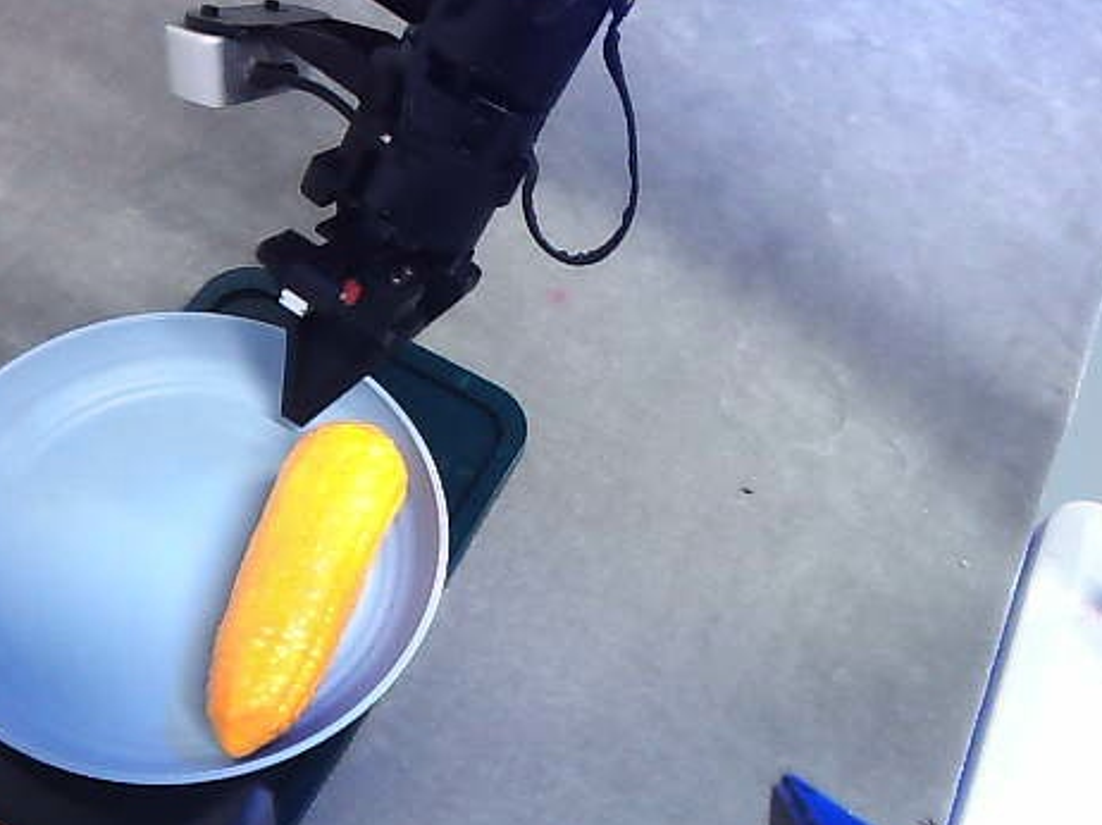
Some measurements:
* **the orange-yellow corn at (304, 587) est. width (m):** 0.048
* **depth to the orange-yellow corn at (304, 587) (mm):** 416
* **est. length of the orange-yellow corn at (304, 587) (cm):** 14.4
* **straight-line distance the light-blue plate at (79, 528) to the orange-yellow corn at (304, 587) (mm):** 102
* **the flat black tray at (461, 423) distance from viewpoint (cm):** 49.2
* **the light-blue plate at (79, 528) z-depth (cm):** 44.1
